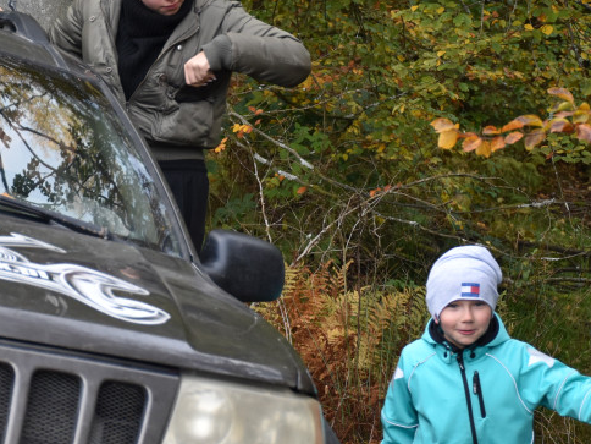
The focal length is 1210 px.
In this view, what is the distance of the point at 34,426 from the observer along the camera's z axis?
243cm

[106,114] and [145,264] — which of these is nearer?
[145,264]

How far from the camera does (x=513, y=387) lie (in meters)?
3.53

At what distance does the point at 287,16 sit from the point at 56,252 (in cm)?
672

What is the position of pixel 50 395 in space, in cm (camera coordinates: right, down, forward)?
(-49, 35, 245)

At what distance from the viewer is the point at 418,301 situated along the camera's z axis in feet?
21.6

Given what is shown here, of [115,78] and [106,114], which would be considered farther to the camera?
[115,78]

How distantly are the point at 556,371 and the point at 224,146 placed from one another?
16.6ft

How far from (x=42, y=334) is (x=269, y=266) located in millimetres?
1135

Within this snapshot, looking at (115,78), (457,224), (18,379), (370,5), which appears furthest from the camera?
(370,5)

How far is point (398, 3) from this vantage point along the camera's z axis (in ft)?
30.0

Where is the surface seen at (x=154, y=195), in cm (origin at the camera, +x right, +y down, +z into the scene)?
(-42, -8, 362)

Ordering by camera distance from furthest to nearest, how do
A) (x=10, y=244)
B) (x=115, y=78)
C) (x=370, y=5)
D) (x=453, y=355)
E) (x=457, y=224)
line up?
(x=370, y=5) > (x=457, y=224) > (x=115, y=78) > (x=453, y=355) > (x=10, y=244)

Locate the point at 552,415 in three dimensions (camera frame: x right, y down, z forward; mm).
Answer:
(1314, 986, 6161)

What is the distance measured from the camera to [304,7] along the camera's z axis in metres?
9.34

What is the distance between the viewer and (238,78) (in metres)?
9.26

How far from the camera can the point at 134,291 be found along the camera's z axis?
9.16 ft

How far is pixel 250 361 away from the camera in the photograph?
267 cm

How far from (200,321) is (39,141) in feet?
3.50

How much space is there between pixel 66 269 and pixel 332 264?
410 cm

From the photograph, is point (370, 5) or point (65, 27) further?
point (370, 5)

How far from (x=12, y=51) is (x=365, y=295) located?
2941mm

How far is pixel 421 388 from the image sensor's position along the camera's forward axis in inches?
140
